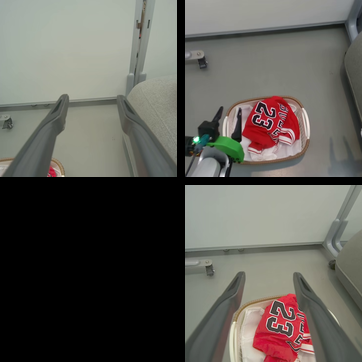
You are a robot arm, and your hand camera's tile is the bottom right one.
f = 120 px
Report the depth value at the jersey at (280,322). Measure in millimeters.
Around 370 millimeters.
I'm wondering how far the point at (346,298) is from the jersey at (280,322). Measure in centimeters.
43.7 centimeters or so.
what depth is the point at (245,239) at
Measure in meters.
It's roughly 0.664 meters from the lens.
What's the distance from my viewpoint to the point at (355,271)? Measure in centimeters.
Approximately 52.6 centimeters.
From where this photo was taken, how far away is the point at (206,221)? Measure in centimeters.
Roughly 54.0 centimeters.
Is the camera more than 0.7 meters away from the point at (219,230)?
nope
